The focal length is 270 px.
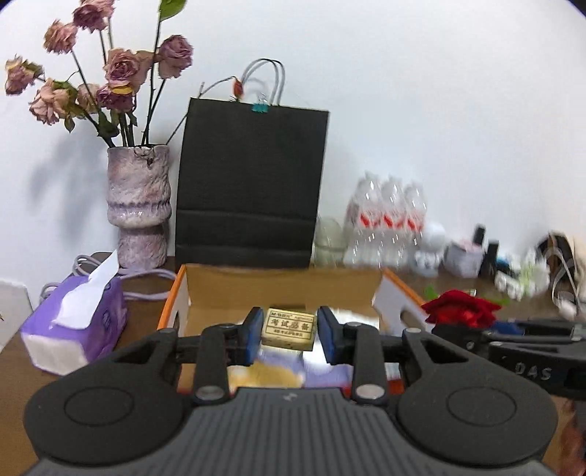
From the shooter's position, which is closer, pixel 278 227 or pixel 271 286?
pixel 271 286

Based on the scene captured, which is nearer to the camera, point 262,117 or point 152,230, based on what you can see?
point 262,117

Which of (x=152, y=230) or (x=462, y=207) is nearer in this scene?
(x=152, y=230)

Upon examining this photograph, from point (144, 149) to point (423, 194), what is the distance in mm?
650

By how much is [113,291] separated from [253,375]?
214 millimetres

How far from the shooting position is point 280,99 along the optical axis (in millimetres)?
526

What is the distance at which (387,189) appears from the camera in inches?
23.92

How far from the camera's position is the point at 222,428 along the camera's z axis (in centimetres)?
4.6

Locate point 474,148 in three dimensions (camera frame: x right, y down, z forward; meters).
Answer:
(0.531, -0.279, 0.630)

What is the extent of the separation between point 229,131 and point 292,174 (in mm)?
136

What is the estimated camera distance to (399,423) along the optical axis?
0.156 ft

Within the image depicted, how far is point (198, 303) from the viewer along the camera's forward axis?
40.5cm

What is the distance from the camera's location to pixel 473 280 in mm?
655

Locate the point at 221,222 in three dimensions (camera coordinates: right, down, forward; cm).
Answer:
(-12.5, -4.1, 48.1)

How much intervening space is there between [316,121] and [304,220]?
0.591ft

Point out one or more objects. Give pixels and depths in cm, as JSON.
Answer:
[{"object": "purple tissue pack", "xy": [73, 322], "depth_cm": 20.3}, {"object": "small tan eraser", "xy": [289, 328], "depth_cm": 13.8}, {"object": "open cardboard box", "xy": [282, 283], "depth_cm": 42.2}, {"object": "black paper bag", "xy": [251, 182], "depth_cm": 47.1}]

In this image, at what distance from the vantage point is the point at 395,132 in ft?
1.925

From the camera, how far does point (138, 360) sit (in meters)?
0.077
